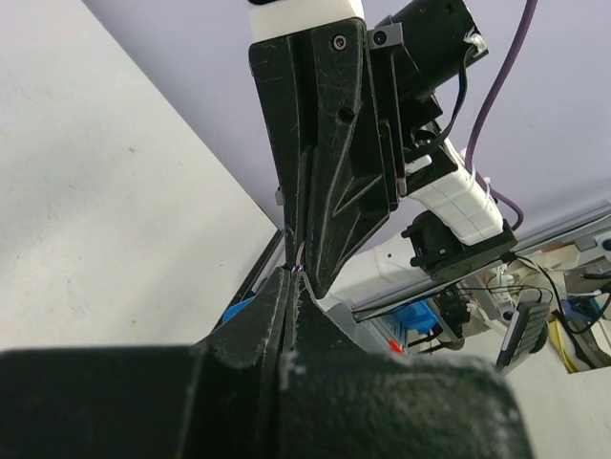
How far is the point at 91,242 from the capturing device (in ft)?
1.771

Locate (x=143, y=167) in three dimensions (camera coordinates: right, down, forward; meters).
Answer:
(-0.289, -0.119, 0.677)

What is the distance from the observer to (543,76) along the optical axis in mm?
650

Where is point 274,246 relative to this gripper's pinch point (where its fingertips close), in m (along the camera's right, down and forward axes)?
(-0.062, 0.011, 0.716)

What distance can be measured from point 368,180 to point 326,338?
0.433 feet

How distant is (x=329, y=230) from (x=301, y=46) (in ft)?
0.302

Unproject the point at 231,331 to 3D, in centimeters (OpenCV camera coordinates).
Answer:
(-1.6, 2.2, 8.6)

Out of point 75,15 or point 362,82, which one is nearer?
point 362,82

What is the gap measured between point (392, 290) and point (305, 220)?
815 mm

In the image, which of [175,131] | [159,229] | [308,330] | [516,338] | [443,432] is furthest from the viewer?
[175,131]

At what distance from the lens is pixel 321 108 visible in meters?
0.172

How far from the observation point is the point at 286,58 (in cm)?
17.6

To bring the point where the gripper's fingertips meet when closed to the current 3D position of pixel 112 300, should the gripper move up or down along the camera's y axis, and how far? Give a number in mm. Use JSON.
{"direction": "down", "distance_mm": 77}

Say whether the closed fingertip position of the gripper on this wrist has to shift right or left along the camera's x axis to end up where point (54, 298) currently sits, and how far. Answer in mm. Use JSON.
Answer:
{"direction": "left", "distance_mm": 309}

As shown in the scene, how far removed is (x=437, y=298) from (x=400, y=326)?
1.292ft

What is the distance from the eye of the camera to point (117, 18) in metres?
0.795

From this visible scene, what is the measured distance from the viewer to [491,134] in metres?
0.720

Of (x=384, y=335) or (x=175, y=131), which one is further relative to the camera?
(x=384, y=335)

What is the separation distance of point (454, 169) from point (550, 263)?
599mm

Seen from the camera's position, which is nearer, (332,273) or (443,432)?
(443,432)

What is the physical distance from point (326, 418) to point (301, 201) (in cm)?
14.1

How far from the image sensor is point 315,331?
85mm

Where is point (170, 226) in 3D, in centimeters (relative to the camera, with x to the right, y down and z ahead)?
(-23.5, -1.3, 66.1)

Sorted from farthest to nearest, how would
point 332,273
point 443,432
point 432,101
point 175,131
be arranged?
point 175,131
point 432,101
point 332,273
point 443,432

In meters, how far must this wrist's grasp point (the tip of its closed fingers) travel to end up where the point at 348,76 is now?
0.093

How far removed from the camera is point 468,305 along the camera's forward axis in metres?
1.530

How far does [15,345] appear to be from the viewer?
41.9 centimetres
